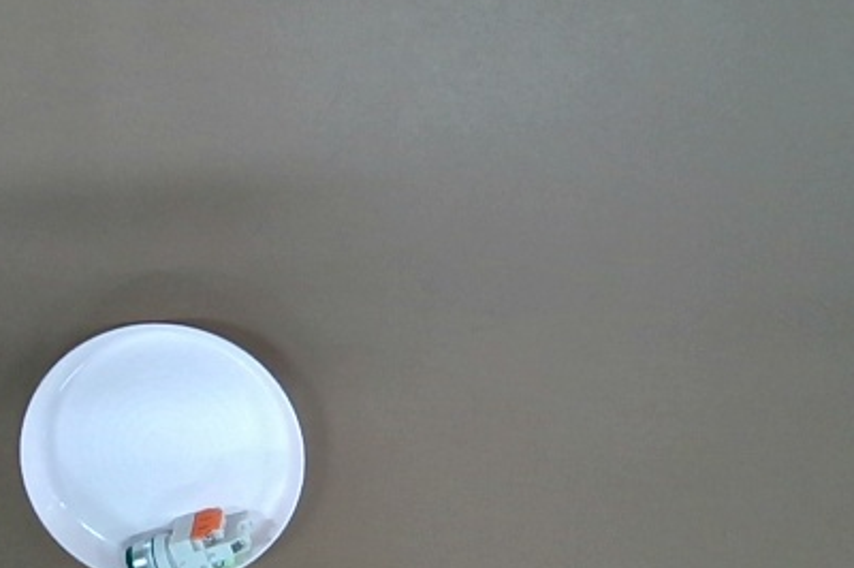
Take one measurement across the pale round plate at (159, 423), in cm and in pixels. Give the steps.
Actual size ≈ 18.3 cm
Edge pixels: (22, 454), (302, 454)
Apparent size = 302 - 22 = 280 px
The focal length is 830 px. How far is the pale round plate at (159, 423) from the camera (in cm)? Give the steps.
Depth = focal length × actual size / apparent size = 830 × 18.3 / 280 = 54.2 cm
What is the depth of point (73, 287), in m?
0.53
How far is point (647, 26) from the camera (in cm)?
49.4
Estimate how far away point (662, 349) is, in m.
0.54
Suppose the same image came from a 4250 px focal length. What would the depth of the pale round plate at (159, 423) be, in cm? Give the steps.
Depth = focal length × actual size / apparent size = 4250 × 18.3 / 280 = 277.8 cm
